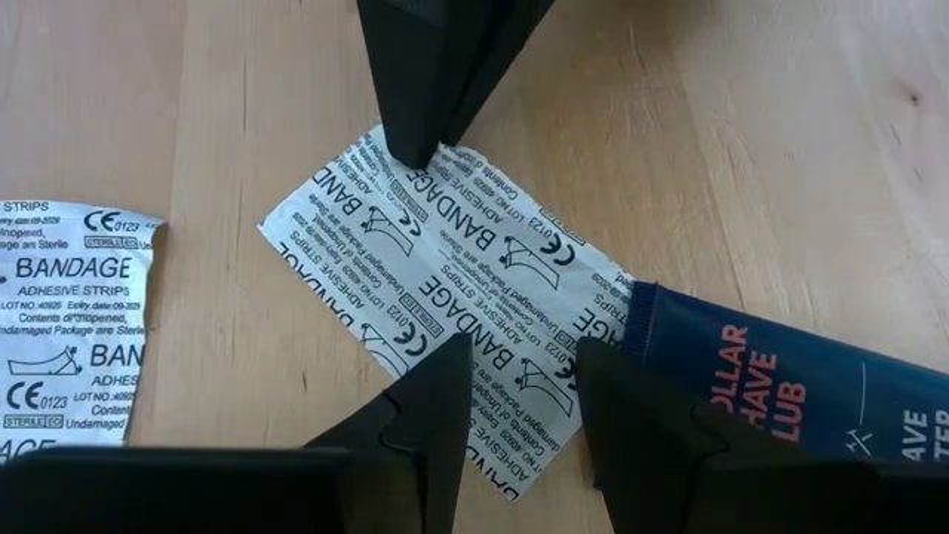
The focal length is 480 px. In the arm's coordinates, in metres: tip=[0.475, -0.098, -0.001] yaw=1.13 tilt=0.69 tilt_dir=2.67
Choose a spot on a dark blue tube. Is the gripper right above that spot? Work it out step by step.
Dark blue tube: at (771, 387)
Going straight down, the gripper lands at: (523, 355)
Error right in the picture ≈ 0.048 m
Error up in the picture ≈ -0.010 m
Picture right, in the arm's axes = (cos(yaw), sin(yaw)) = (cos(1.13), sin(1.13)) = (0.427, 0.904)
Picture up, in the arm's axes = (-sin(yaw), cos(yaw)) = (-0.904, 0.427)
Move = error right · picture right + error up · picture up = 0.048 · (0.427, 0.904) + (-0.010) · (-0.904, 0.427) = (0.030, 0.039) m
Target = tip + move = (0.475, -0.098) + (0.030, 0.039) = (0.505, -0.059) m
Length of the move = √(0.030² + 0.039²) = 0.049 m
Lined up (within 0.02 m)? 0.049 ≥ 0.02, so no
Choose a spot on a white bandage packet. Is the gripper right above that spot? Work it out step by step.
White bandage packet: at (444, 254)
Going straight down, the gripper lands at: (523, 355)
Error right in the picture ≈ -0.018 m
Error up in the picture ≈ 0.024 m
Picture right, in the arm's axes = (cos(yaw), sin(yaw)) = (cos(1.13), sin(1.13)) = (0.427, 0.904)
Picture up, in the arm's axes = (-sin(yaw), cos(yaw)) = (-0.904, 0.427)
Move = error right · picture right + error up · picture up = -0.018 · (0.427, 0.904) + 0.024 · (-0.904, 0.427) = (-0.029, -0.006) m
Target = tip + move = (0.475, -0.098) + (-0.029, -0.006) = (0.446, -0.104) m
Length of the move = √((-0.029)² + (-0.006)²) = 0.030 m
Lined up (within 0.02 m)? 0.030 ≥ 0.02, so no
